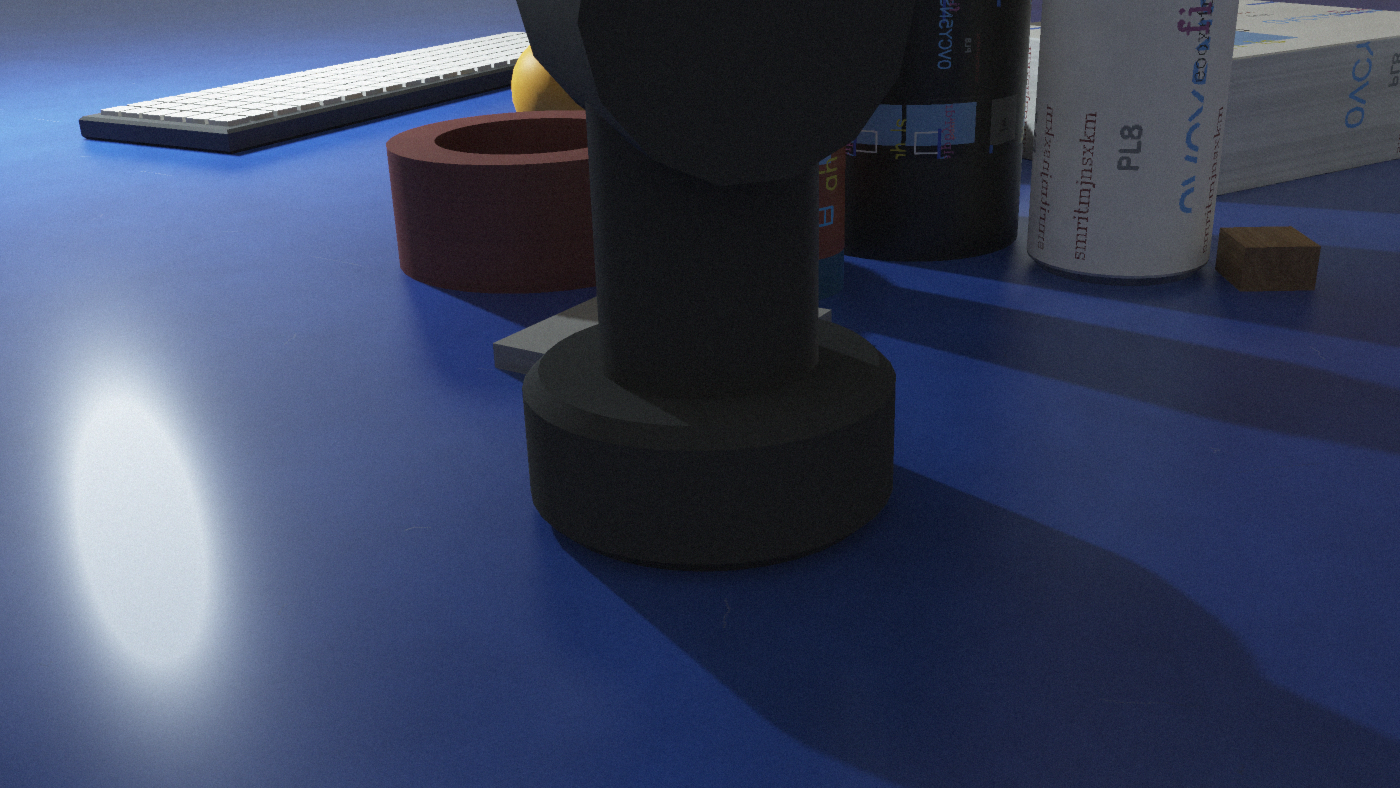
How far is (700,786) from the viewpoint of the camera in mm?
225

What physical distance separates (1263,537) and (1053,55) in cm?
22.5

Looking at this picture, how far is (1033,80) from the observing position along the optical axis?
66.5cm

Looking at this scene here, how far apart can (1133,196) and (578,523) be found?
262 millimetres

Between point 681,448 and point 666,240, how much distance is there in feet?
0.145

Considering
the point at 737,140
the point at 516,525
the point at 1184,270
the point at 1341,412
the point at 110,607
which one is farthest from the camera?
the point at 1184,270

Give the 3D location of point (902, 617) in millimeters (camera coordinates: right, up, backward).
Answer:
(42, -46, -274)

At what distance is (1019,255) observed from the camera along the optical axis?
51.9cm

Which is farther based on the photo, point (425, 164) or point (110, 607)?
point (425, 164)

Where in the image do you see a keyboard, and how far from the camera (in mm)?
(312, 98), 832 mm

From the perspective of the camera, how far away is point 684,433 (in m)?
0.281

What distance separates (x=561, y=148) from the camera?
0.566 metres

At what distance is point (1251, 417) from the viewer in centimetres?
36.5

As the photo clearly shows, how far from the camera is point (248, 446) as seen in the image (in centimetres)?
36.6

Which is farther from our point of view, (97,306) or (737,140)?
(97,306)

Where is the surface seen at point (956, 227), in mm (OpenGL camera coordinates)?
(99, 64, -512)

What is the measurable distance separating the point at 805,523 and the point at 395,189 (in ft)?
0.916

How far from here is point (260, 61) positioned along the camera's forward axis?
1144 millimetres
